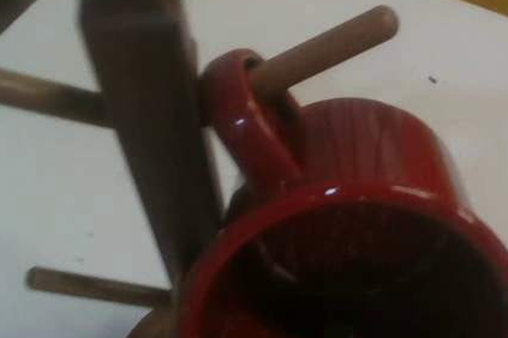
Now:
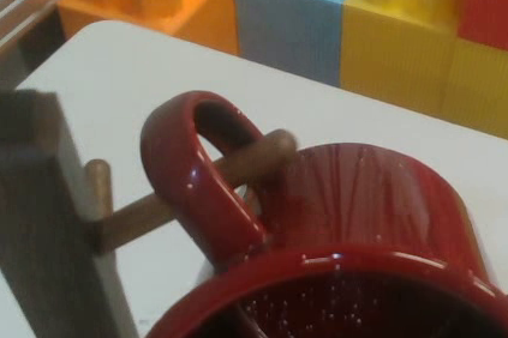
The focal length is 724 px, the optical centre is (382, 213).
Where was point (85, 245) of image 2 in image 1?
[194, 112]
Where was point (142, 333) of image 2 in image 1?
hidden
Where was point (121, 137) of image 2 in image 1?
hidden
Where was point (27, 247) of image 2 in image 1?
[140, 112]
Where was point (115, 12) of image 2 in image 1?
out of view
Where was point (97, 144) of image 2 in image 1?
hidden
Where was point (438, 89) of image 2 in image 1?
out of view
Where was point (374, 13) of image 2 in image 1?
out of view
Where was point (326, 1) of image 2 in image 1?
out of view
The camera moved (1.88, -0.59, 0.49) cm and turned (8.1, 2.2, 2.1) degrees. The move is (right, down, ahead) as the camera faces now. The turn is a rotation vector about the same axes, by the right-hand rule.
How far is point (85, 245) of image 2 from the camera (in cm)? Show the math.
In image 1: (194, 112)
Lens distortion: small
Corrected for the turn = (194, 112) rotated by (-8.1, -2.2, -2.1) degrees = (164, 222)
Disparity in x = 164 - 85 = 79 px
Pixels from centre = 164 - 382 = -218 px
Depth = (focal length · move right - pixels from centre · move ahead) / disparity = (724 · 1.88 - (-218) · 0.49) / 79 = (1361.12 - (-106.82)) / 79 = 1467.94 / 79 = 18.6 cm
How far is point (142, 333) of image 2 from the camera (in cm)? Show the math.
In image 1: hidden, so can't triangulate
Depth ≈ 48.7 cm
